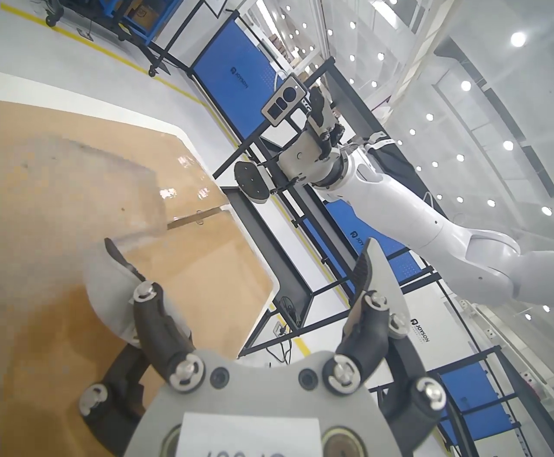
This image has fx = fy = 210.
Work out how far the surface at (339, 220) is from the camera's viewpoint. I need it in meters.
2.81 m.
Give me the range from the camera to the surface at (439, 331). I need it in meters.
2.60 m.
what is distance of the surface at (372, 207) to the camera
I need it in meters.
0.34 m.
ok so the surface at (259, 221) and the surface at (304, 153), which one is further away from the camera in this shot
The surface at (259, 221).
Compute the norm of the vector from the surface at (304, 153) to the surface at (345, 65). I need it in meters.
5.43 m.
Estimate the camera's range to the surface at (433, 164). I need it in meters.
4.32 m.
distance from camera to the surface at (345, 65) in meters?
4.17 m.
